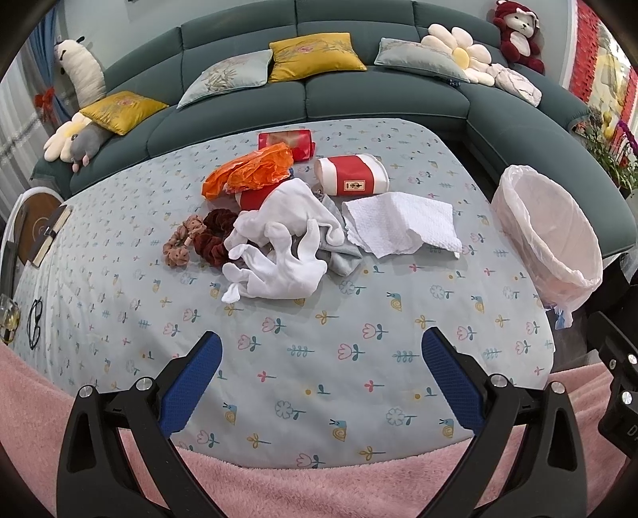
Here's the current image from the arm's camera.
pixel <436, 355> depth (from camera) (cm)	9.3
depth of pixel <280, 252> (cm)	24.8
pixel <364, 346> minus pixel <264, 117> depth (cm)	-57.2
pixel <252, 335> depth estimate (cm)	22.6
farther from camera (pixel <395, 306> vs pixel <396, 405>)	pixel <395, 306>
